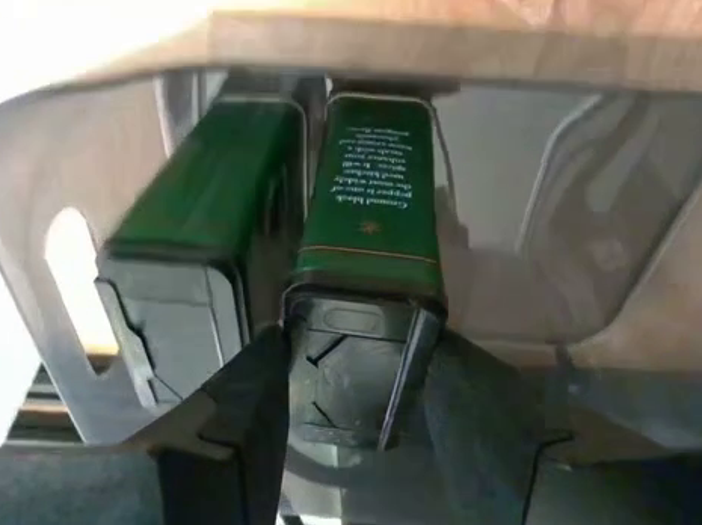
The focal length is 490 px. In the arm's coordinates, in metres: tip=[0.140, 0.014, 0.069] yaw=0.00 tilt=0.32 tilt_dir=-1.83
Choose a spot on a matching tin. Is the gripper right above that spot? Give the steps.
Matching tin: at (204, 198)
Spot straight below the gripper: (352, 355)
Error right in the image ≈ -0.034 m
Error up in the image ≈ 0.029 m
Image right, in the arm's axes = (cos(yaw), sin(yaw)) = (cos(0.00), sin(0.00)) = (1.000, 0.000)
Image up, in the arm's axes = (-sin(yaw), cos(yaw)) = (0.000, 1.000)
Move = error right × image right + error up × image up = -0.034 × (1.000, 0.000) + 0.029 × (0.000, 1.000) = (-0.034, 0.029) m
New position = tip + move = (0.140, 0.014) + (-0.034, 0.029) = (0.106, 0.043) m
Distance to move = √((-0.034)² + 0.029²) = 0.045 m
Lined up (within 0.02 m)? 0.045 ≥ 0.02, so no
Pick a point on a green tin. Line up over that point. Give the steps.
Green tin: at (367, 205)
Spot straight below the gripper: (352, 355)
Error right in the image ≈ 0.001 m
Error up in the image ≈ 0.029 m
Image right, in the arm's axes = (cos(yaw), sin(yaw)) = (cos(0.00), sin(0.00)) = (1.000, 0.000)
Image up, in the arm's axes = (-sin(yaw), cos(yaw)) = (0.000, 1.000)
Move = error right × image right + error up × image up = 0.001 × (1.000, 0.000) + 0.029 × (0.000, 1.000) = (0.001, 0.029) m
New position = tip + move = (0.140, 0.014) + (0.001, 0.029) = (0.141, 0.043) m
Distance to move = √(0.001² + 0.029²) = 0.029 m
Lined up already (within 0.02 m)? 0.029 ≥ 0.02, so no
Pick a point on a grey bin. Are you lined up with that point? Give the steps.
Grey bin: at (606, 252)
Spot straight below the gripper: (352, 355)
Error right in the image ≈ 0.092 m
Error up in the image ≈ -0.022 m (as if seen from straight overhead; perspective puts the point's pixel above the landing spot)
Image right, in the arm's axes = (cos(yaw), sin(yaw)) = (cos(0.00), sin(0.00)) = (1.000, 0.000)
Image up, in the arm's axes = (-sin(yaw), cos(yaw)) = (0.000, 1.000)
Move = error right × image right + error up × image up = 0.092 × (1.000, 0.000) + (-0.022) × (0.000, 1.000) = (0.092, -0.022) m
New position = tip + move = (0.140, 0.014) + (0.092, -0.022) = (0.232, -0.008) m
Distance to move = √(0.092² + (-0.022)²) = 0.095 m
Lined up (within 0.02 m)? 0.095 ≥ 0.02, so no
